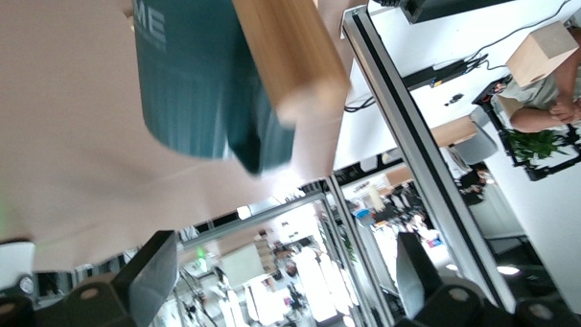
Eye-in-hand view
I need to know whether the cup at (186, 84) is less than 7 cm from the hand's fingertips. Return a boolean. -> false
